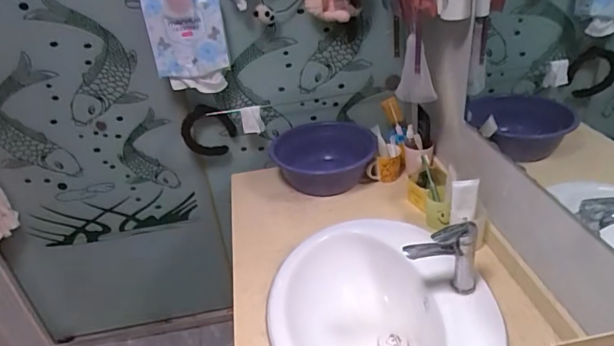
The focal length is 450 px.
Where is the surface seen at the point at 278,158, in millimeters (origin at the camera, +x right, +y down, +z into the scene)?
(-90, -46, 1414)

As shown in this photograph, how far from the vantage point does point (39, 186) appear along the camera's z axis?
1.491m

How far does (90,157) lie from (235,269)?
2.281 feet

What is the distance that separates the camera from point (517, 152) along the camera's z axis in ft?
4.256

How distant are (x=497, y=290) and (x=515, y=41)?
32.98 inches

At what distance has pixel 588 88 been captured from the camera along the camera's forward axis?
4.899 feet

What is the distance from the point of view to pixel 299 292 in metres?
1.060

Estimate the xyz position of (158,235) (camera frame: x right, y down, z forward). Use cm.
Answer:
(-54.7, 23.1, 164.3)

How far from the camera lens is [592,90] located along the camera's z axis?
1.504 metres

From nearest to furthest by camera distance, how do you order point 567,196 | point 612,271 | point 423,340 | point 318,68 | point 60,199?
1. point 612,271
2. point 423,340
3. point 567,196
4. point 318,68
5. point 60,199

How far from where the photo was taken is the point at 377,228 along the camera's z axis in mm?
1135

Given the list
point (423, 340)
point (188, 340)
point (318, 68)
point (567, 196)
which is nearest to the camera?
point (423, 340)

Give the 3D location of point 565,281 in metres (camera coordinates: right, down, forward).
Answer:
(0.517, 0.217, 0.893)

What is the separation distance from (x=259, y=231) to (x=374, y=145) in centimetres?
44.1

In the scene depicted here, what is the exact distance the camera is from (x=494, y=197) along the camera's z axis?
100.5cm

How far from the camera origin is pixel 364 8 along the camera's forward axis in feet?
4.020

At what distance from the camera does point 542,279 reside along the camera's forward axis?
3.045 feet

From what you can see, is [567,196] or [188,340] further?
[188,340]

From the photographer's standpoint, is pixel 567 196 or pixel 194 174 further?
pixel 194 174

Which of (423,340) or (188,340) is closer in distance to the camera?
(423,340)

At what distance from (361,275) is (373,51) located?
2.184 ft

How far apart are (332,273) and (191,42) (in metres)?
0.737

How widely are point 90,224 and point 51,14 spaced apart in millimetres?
716
